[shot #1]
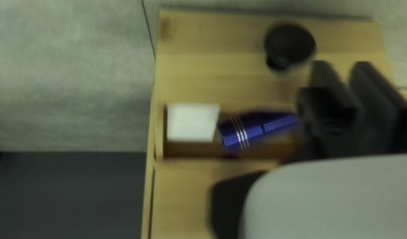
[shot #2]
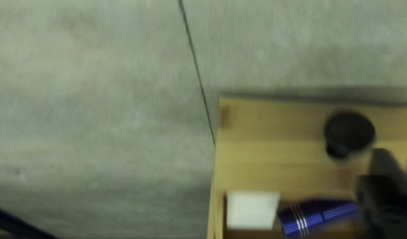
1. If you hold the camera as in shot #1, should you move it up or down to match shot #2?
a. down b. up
b.
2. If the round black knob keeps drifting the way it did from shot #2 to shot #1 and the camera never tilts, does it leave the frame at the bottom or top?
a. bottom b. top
b.
